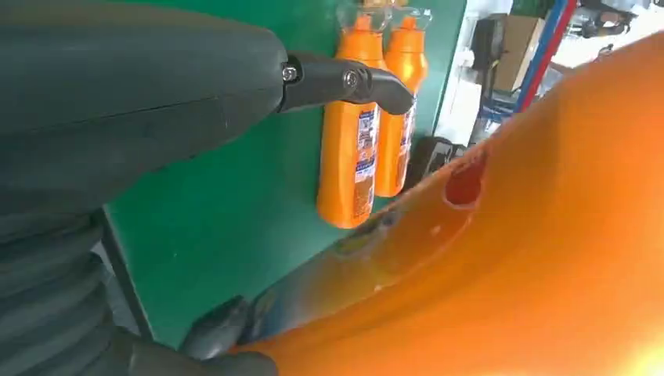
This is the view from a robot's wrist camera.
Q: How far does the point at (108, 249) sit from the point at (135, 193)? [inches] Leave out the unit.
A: 1.9
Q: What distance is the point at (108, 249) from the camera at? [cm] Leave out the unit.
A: 26.4
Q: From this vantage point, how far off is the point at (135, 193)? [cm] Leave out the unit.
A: 26.3
